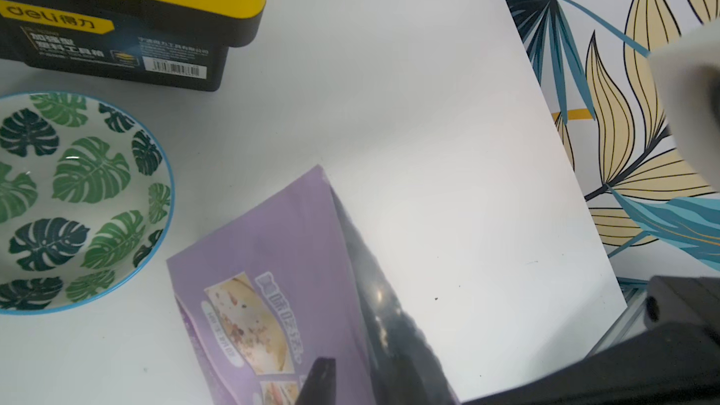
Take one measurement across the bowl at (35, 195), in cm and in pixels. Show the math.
Actual size ≈ 12.1 cm
Edges: (28, 93), (38, 312)
Size in the image = √((38 - 28)² + (312 - 93)²) = 219 px
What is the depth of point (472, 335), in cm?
37.3
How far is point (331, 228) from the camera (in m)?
0.104
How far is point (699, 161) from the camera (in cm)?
7.3
